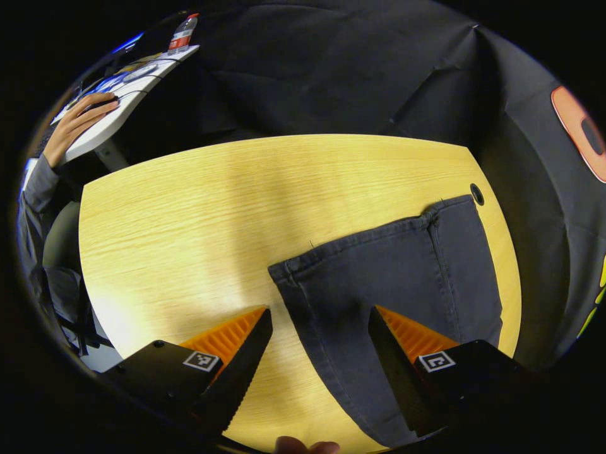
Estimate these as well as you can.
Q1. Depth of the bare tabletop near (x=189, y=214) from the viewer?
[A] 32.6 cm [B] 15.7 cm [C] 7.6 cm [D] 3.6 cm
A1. B

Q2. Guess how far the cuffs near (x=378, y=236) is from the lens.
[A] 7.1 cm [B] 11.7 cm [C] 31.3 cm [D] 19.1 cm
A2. D

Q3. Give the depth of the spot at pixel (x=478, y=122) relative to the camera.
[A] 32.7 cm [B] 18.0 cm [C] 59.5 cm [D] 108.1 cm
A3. A

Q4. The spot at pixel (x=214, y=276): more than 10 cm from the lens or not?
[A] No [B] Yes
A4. B

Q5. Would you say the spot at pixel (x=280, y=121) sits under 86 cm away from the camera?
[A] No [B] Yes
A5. B

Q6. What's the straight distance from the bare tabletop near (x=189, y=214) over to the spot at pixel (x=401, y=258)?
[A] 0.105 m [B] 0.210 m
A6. B

